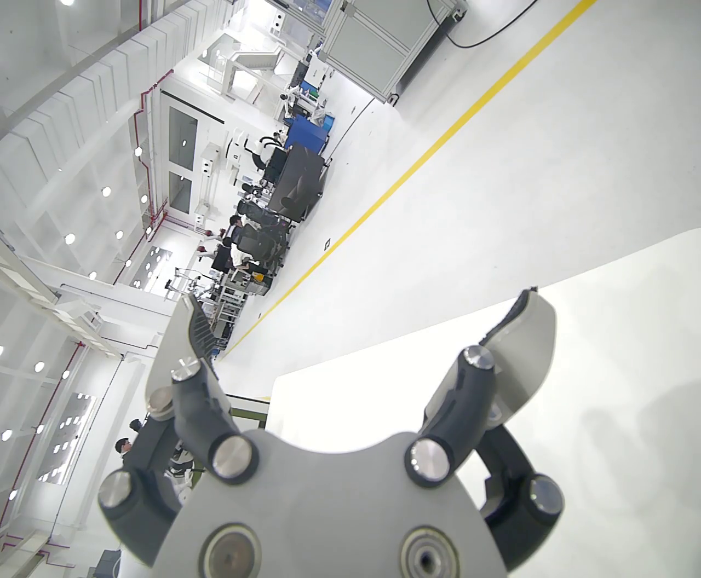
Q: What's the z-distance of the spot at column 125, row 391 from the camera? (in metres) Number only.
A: 4.75
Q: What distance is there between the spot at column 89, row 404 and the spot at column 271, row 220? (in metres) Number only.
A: 5.22
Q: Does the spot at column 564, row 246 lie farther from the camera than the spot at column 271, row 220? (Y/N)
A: N.
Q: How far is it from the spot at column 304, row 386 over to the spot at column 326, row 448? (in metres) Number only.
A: 0.19
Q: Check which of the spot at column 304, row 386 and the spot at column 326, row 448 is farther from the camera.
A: spot at column 304, row 386
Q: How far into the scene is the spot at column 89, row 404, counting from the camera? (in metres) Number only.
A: 4.48
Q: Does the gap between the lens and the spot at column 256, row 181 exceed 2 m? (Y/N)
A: Y.
